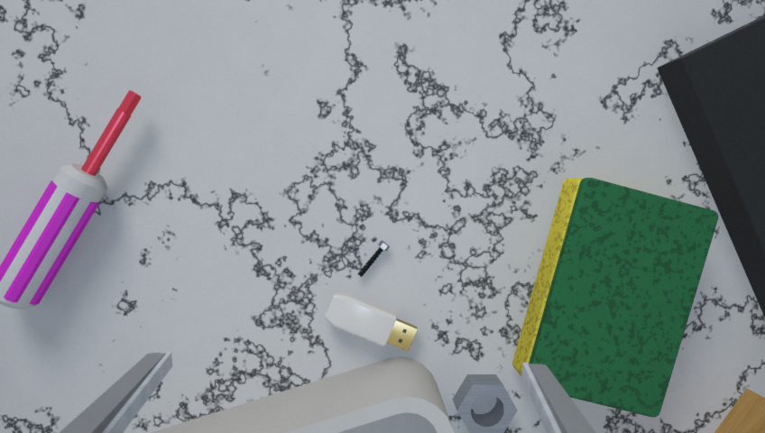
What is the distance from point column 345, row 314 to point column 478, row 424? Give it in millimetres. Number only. 84
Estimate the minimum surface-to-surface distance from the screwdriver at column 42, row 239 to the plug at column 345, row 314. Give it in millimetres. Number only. 117
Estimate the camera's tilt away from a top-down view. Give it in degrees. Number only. 4
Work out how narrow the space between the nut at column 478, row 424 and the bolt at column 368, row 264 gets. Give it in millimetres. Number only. 74
